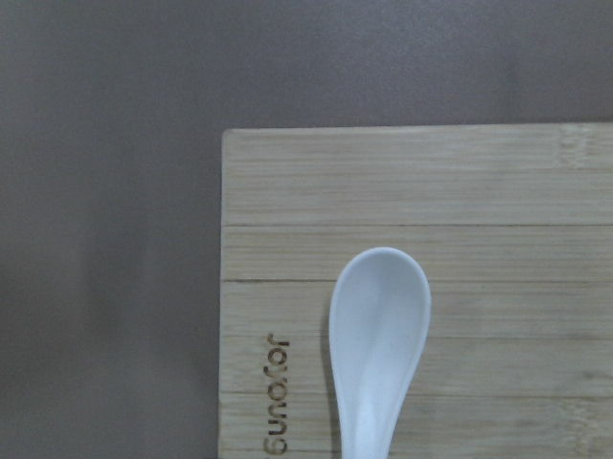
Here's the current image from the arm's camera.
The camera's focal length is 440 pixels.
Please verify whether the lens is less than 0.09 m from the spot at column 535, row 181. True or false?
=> false
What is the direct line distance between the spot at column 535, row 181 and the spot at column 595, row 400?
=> I'd say 0.088 m.
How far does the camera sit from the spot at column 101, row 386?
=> The camera is 0.197 m from the spot at column 101, row 386.
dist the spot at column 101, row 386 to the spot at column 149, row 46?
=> ~0.156 m
